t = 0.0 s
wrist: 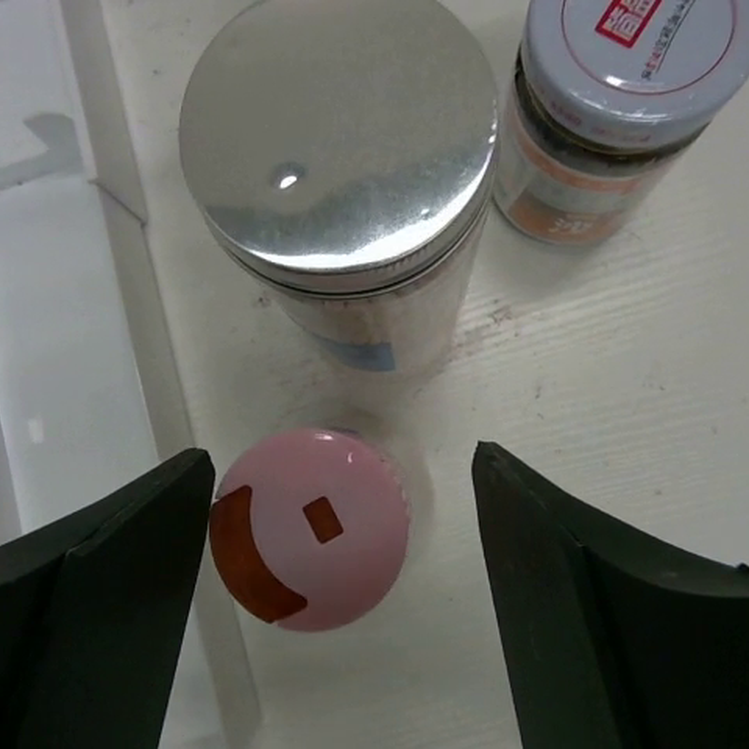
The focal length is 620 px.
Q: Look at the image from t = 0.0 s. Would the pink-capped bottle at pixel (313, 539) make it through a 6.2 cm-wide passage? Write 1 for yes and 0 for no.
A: 1
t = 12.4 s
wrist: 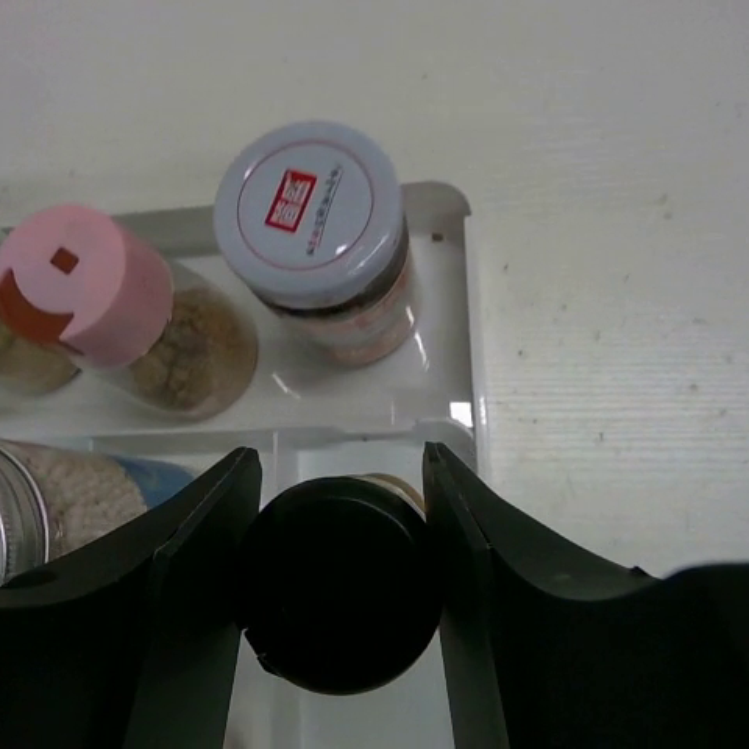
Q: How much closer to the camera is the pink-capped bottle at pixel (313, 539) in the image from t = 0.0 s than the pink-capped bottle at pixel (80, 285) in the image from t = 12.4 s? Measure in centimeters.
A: 4.7 cm
